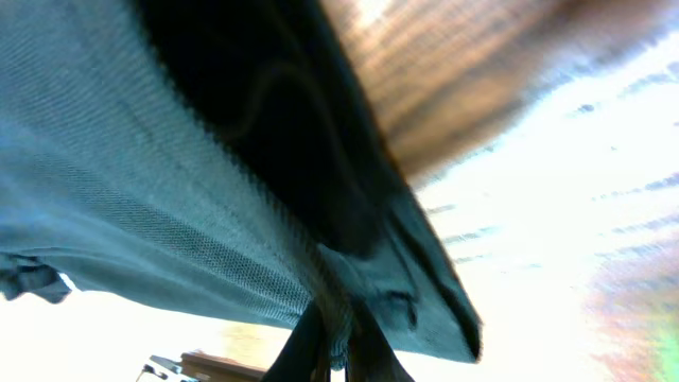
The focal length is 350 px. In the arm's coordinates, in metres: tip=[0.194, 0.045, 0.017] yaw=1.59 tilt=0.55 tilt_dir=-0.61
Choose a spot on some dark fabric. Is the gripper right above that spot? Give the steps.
Dark fabric: pixel (206, 192)
Where the gripper would land: (359, 253)
Offset right in the image ≈ -0.053 m
Offset up in the image ≈ 0.009 m
Image right, in the arm's axes = (cos(yaw), sin(yaw)) = (cos(1.59), sin(1.59)) = (-0.019, 1.000)
Image up, in the arm's axes = (-sin(yaw), cos(yaw)) = (-1.000, -0.019)
Move = offset right * image right + offset up * image up = -0.053 * (-0.019, 1.000) + 0.009 * (-1.000, -0.019) = (-0.008, -0.053) m
New position = tip + move = (0.194, 0.045) + (-0.008, -0.053) = (0.186, -0.008) m
Length of the move = sqrt((-0.008)^2 + (-0.053)^2) = 0.054 m
Lined up (within 0.02 m)? 0.054 >= 0.02, so no
